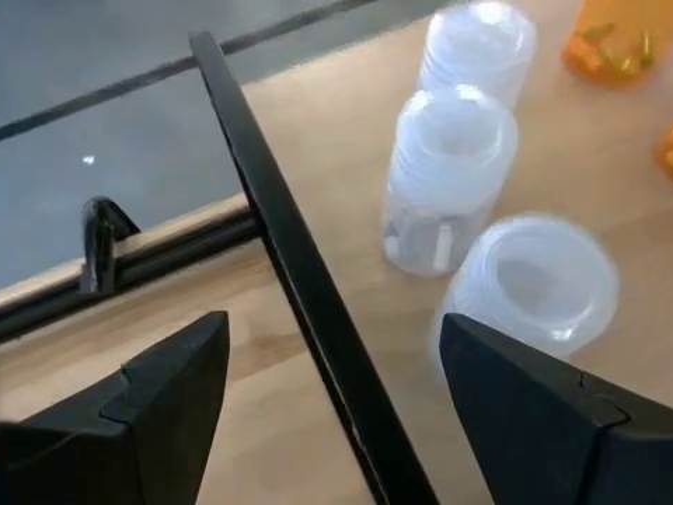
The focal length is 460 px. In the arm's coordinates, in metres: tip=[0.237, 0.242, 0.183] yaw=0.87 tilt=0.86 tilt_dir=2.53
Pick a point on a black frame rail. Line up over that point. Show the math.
Black frame rail: pixel (299, 281)
Where the gripper would land: (346, 353)
Error right in the image: about -0.013 m
Error up in the image: about 0.022 m
Image right, in the arm's axes = (cos(yaw), sin(yaw)) = (cos(0.87), sin(0.87)) = (0.645, 0.764)
Image up, in the arm's axes = (-sin(yaw), cos(yaw)) = (-0.764, 0.645)
Move = error right * image right + error up * image up = -0.013 * (0.645, 0.764) + 0.022 * (-0.764, 0.645) = (-0.025, 0.004) m
Goal = tip + move = (0.237, 0.242) + (-0.025, 0.004) = (0.212, 0.246) m
Distance to move = sqrt((-0.025)^2 + 0.004^2) = 0.025 m
Lined up to begin with (within 0.02 m)? 0.025 >= 0.02, so no
